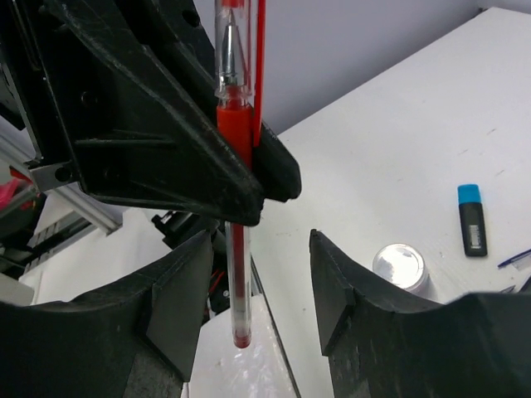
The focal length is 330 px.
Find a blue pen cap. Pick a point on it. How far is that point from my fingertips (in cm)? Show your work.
Where the fingertips would meet: at (259, 238), depth ≈ 14.9 cm
Blue pen cap: at (467, 192), depth ≈ 43.5 cm
Ahead = object depth - fingertip depth = 43.5 - 14.9 = 28.6 cm
Right of the fingertips ≈ 26.8 cm
Down from the fingertips ≈ -2.4 cm
Straight-line distance = √(ahead² + right² + down²) = √(28.6² + 26.8² + (-2.4)²) = 39.3 cm
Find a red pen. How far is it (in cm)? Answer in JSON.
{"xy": [238, 124], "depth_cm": 9.8}
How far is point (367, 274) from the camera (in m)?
0.094
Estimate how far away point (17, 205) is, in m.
1.156
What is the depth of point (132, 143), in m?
0.114
